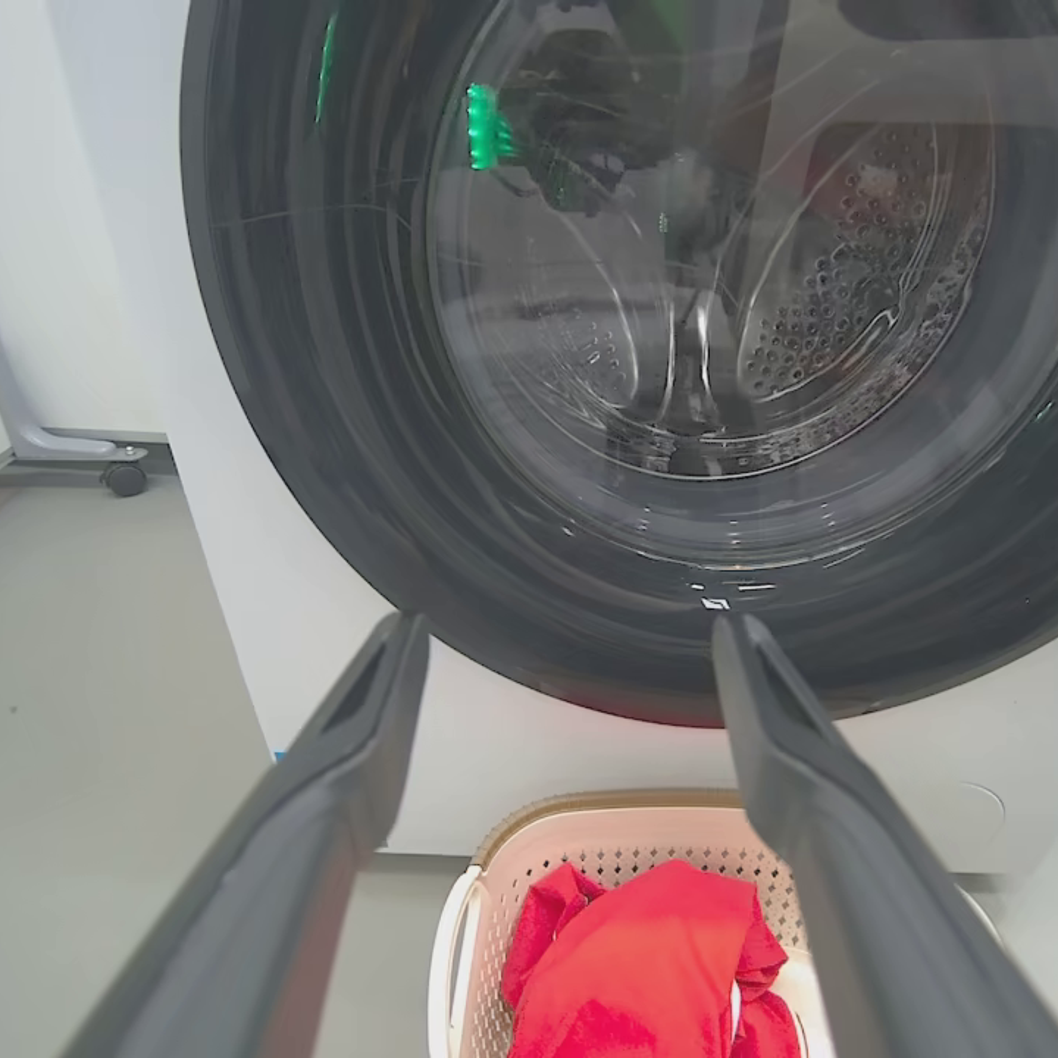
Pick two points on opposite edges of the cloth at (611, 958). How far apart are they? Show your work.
Physical size ≈ 17.4 cm
Edges: (507, 958), (785, 958)
Size in pixels = 785 − 507 = 278 px
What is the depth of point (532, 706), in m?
0.449
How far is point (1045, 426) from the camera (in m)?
0.351
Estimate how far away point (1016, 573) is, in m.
0.364
